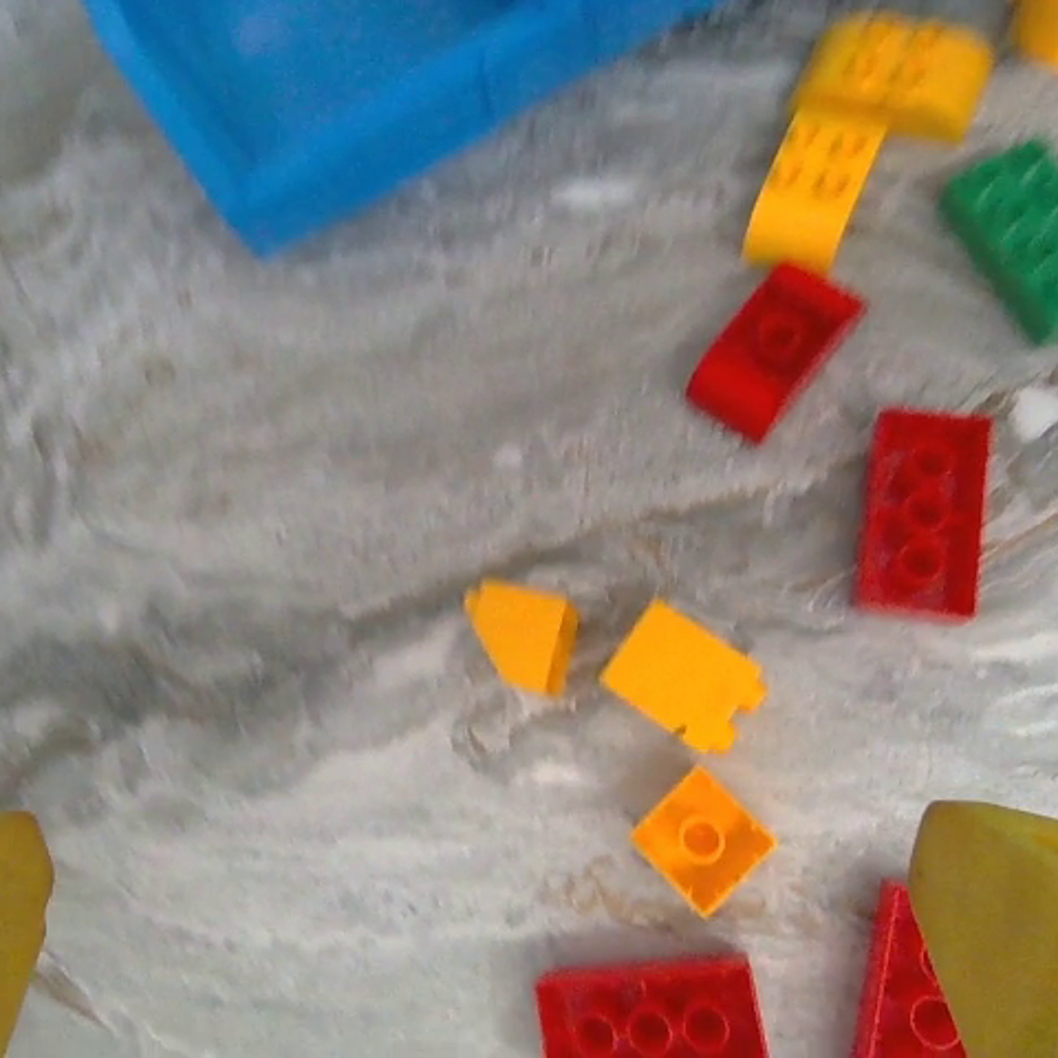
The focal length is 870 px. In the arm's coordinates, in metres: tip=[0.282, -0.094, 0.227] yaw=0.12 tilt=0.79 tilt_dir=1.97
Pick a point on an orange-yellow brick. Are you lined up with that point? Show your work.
Orange-yellow brick: pixel (699, 836)
Going straight down, the gripper lands at: (639, 822)
Gap right in the picture: about 0.018 m
Gap up in the picture: about -0.004 m
Picture right, in the arm's axes = (cos(yaw), sin(yaw)) = (cos(0.12), sin(0.12)) = (0.993, 0.120)
Picture up, in the arm's axes = (-sin(yaw), cos(yaw)) = (-0.120, 0.993)
Move = gap right * picture right + gap up * picture up = 0.018 * (0.993, 0.120) + (-0.004) * (-0.120, 0.993) = (0.018, -0.002) m
Target = tip + move = (0.282, -0.094) + (0.018, -0.002) = (0.300, -0.096) m
Length of the move = sqrt(0.018^2 + (-0.002)^2) = 0.018 m
Lined up (within 0.02 m)? 0.018 < 0.02, so yes
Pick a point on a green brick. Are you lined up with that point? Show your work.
Green brick: pixel (1037, 236)
Going straight down, the gripper lands at: (639, 822)
Gap right in the picture: about 0.140 m
Gap up in the picture: about 0.180 m
Picture right, in the arm's axes = (cos(yaw), sin(yaw)) = (cos(0.12), sin(0.12)) = (0.993, 0.120)
Picture up, in the arm's axes = (-sin(yaw), cos(yaw)) = (-0.120, 0.993)
Move = gap right * picture right + gap up * picture up = 0.140 * (0.993, 0.120) + 0.180 * (-0.120, 0.993) = (0.117, 0.196) m
Target = tip + move = (0.282, -0.094) + (0.117, 0.196) = (0.399, 0.102) m
Length of the move = sqrt(0.117^2 + 0.196^2) = 0.228 m
Lined up (within 0.02 m)? 0.228 >= 0.02, so no
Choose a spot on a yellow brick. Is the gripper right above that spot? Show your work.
Yellow brick: pixel (909, 76)
Going straight down, the gripper lands at: (639, 822)
Gap right in the picture: about 0.112 m
Gap up in the picture: about 0.248 m
Picture right, in the arm's axes = (cos(yaw), sin(yaw)) = (cos(0.12), sin(0.12)) = (0.993, 0.120)
Picture up, in the arm's axes = (-sin(yaw), cos(yaw)) = (-0.120, 0.993)
Move = gap right * picture right + gap up * picture up = 0.112 * (0.993, 0.120) + 0.248 * (-0.120, 0.993) = (0.081, 0.260) m
Target = tip + move = (0.282, -0.094) + (0.081, 0.260) = (0.363, 0.166) m
Length of the move = sqrt(0.081^2 + 0.260^2) = 0.272 m
Lined up (within 0.02 m)? 0.272 >= 0.02, so no
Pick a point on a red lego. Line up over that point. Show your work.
Red lego: pixel (787, 329)
Going straight down, the gripper lands at: (639, 822)
Gap right in the picture: about 0.060 m
Gap up in the picture: about 0.159 m
Picture right, in the arm's axes = (cos(yaw), sin(yaw)) = (cos(0.12), sin(0.12)) = (0.993, 0.120)
Picture up, in the arm's axes = (-sin(yaw), cos(yaw)) = (-0.120, 0.993)
Move = gap right * picture right + gap up * picture up = 0.060 * (0.993, 0.120) + 0.159 * (-0.120, 0.993) = (0.040, 0.165) m
Target = tip + move = (0.282, -0.094) + (0.040, 0.165) = (0.322, 0.071) m
Length of the move = sqrt(0.040^2 + 0.165^2) = 0.170 m
Lined up before the move (within 0.02 m)? 0.170 >= 0.02, so no
